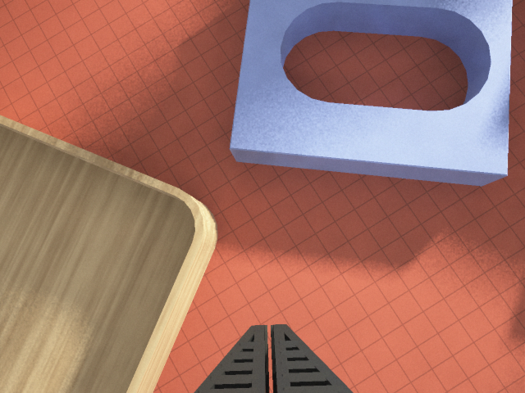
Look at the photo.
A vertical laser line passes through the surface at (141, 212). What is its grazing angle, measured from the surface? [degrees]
About 90°.
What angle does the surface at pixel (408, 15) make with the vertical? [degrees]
About 0°.
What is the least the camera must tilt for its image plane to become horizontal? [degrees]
About 10°.
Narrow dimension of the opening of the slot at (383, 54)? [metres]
About 0.046 meters.
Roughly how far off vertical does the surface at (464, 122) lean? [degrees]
About 90°.
